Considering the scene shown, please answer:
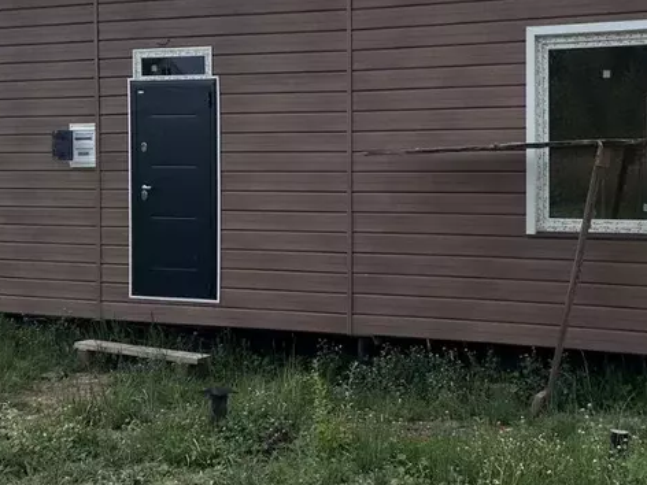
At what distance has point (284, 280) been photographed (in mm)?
7164

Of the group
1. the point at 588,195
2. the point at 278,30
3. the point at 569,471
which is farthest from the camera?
the point at 278,30

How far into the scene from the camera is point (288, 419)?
557 cm

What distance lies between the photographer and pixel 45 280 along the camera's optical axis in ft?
27.0

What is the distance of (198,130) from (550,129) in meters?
2.86

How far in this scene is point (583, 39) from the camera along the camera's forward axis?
585cm

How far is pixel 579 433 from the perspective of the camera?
491 centimetres

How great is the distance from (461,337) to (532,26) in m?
2.21

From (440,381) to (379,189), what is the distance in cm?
146

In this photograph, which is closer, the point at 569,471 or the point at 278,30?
the point at 569,471

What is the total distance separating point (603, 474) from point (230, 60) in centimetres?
438

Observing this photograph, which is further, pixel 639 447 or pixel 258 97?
pixel 258 97

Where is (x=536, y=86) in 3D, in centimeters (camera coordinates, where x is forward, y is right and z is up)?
(599, 142, 104)

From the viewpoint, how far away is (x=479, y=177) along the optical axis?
630 cm

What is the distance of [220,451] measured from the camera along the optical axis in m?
5.27

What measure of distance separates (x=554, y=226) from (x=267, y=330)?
105 inches

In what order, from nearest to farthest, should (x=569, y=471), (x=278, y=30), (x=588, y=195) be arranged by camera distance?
1. (x=569, y=471)
2. (x=588, y=195)
3. (x=278, y=30)

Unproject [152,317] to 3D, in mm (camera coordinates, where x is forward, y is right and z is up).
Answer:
(7740, -1334, -582)

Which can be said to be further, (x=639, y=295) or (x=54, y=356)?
(x=54, y=356)

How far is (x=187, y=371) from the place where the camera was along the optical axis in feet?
23.1

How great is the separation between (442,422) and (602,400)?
3.40ft

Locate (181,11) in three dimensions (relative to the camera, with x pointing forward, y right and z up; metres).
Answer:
(7.40, -1.11, 1.83)

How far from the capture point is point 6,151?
27.4ft
